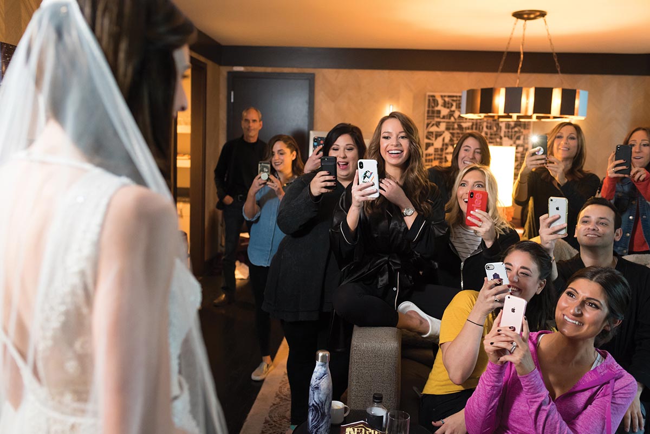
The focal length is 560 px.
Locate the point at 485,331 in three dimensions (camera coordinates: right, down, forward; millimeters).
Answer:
(600, 429, 2094)

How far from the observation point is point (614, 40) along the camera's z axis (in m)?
5.77

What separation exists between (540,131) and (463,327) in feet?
17.5

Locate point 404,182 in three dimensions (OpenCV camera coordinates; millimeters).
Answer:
(401, -172, 2820)

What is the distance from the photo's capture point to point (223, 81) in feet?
22.1

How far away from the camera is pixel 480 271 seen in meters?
2.70

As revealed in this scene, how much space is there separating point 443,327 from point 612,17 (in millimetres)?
3879

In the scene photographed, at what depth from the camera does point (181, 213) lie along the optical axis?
6.46 meters

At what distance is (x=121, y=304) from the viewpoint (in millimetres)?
700

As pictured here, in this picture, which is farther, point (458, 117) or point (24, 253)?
point (458, 117)

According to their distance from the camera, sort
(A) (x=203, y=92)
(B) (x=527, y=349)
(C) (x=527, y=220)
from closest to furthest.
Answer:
(B) (x=527, y=349)
(C) (x=527, y=220)
(A) (x=203, y=92)

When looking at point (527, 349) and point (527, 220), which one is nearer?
point (527, 349)

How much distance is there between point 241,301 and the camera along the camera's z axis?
5.17m

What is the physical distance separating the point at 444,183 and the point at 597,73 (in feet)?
13.2

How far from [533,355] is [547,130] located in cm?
540

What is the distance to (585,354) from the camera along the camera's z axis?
187 cm

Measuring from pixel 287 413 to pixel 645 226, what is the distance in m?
2.49

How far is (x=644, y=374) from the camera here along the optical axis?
230cm

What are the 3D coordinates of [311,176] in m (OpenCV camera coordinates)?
(-0.07, -0.21, 2.89)

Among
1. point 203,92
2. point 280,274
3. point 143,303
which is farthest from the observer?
point 203,92

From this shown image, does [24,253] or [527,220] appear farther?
[527,220]

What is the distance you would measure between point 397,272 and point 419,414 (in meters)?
0.73

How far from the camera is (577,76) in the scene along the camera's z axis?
6578mm
